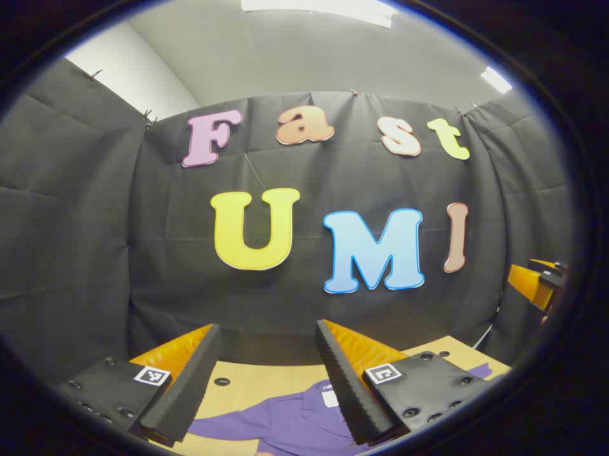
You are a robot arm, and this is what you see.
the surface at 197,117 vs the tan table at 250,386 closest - the tan table at 250,386
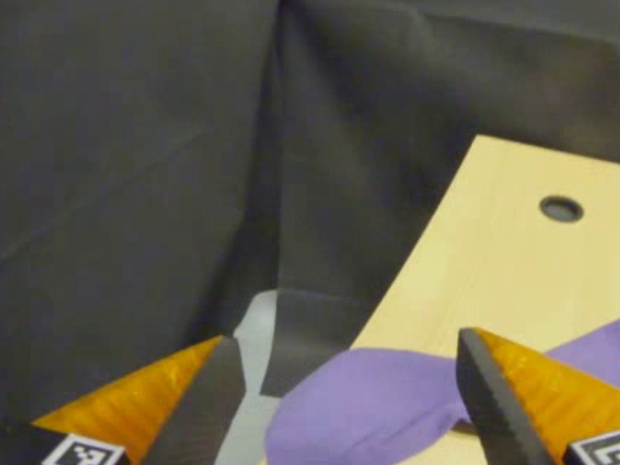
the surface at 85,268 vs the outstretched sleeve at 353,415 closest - the outstretched sleeve at 353,415
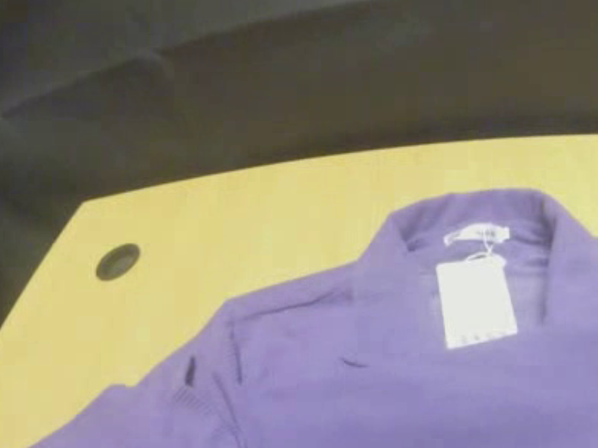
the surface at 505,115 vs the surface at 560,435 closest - the surface at 560,435
